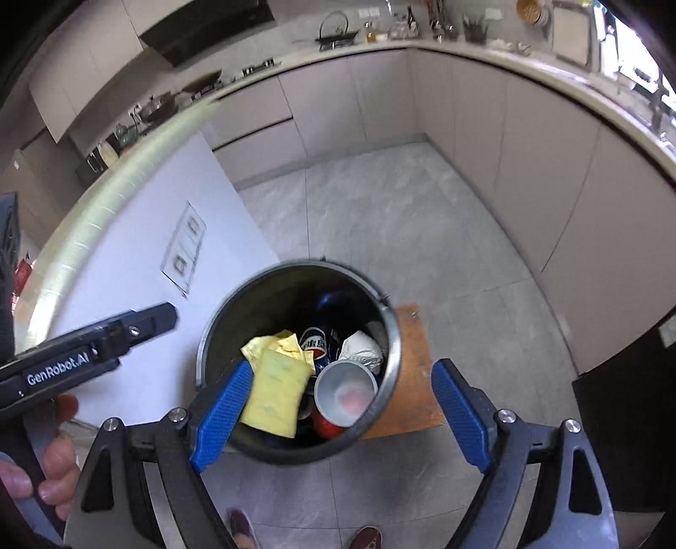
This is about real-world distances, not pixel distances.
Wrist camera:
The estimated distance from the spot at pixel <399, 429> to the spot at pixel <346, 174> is 157 cm.
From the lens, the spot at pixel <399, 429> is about 40 cm away.
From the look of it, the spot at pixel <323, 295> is 35 cm from the camera.
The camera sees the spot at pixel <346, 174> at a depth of 160 cm.
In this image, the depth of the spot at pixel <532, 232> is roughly 81 cm.
